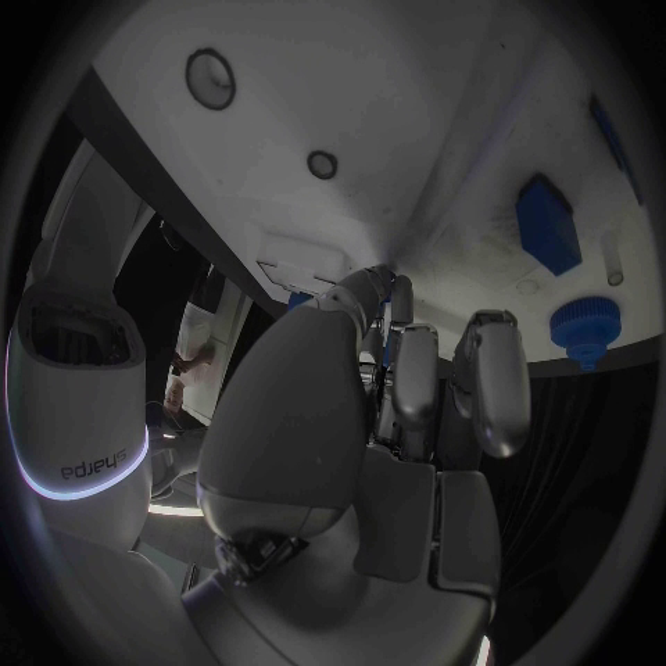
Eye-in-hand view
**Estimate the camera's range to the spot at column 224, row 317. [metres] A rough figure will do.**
Approximately 1.57 m

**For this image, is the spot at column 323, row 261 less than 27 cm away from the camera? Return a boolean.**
True

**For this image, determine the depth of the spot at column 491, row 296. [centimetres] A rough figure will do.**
Approximately 10 cm

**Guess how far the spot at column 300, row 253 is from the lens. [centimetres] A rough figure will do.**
Approximately 13 cm

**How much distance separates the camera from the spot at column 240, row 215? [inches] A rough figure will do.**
Approximately 5 in

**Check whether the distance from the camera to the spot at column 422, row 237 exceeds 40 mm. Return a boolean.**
True

